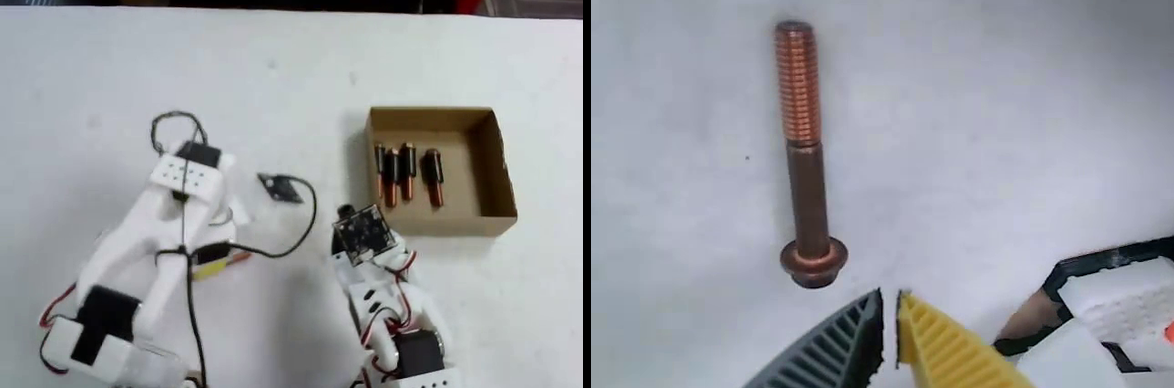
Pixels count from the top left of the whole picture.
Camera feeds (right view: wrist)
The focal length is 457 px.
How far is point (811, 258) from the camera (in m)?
0.148
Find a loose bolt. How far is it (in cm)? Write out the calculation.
Pixel: (806, 161)
Opposite edges: (807, 24), (814, 288)
Span in the image = sqrt((814 - 807)^2 + (288 - 24)^2) = 264 px
True span: about 8.0 cm
Depth = focal length * true span / span in the image = 457 * 8.0 / 264 = 13.8 cm
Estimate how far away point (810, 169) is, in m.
0.132
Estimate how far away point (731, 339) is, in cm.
17.5
